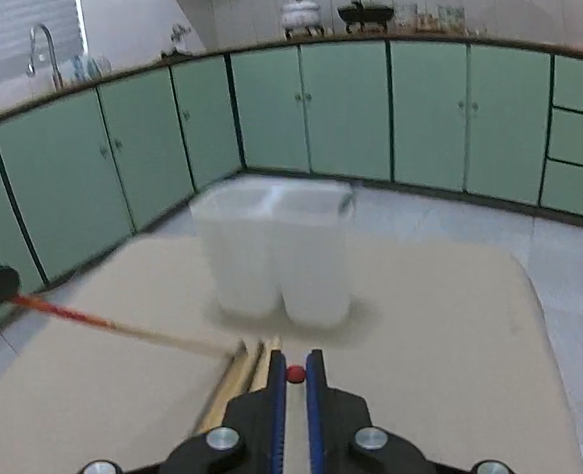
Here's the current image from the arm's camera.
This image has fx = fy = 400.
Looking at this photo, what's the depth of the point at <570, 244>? Approx. 1.34 meters
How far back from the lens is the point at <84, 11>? Approx. 1.73 meters
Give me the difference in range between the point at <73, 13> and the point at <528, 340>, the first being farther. Approx. 1.36 meters
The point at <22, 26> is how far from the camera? Approx. 1.46 meters
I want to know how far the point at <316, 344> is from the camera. Approx. 0.36 meters
